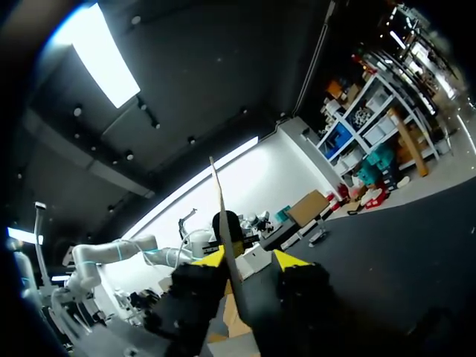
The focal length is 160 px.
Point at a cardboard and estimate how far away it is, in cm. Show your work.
Position in the image: (309, 207)
Edge pixels: (301, 199), (316, 217)
Size in pixels = √((316 - 301)² + (217 - 199)²) = 23 px
True size ≈ 20.9 cm
Distance from the camera = focal length · true size / size in pixels = 160 · 20.9 / 23 = 145.4 cm
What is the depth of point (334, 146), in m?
2.947
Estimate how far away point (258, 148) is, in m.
3.729
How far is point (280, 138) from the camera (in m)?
3.786
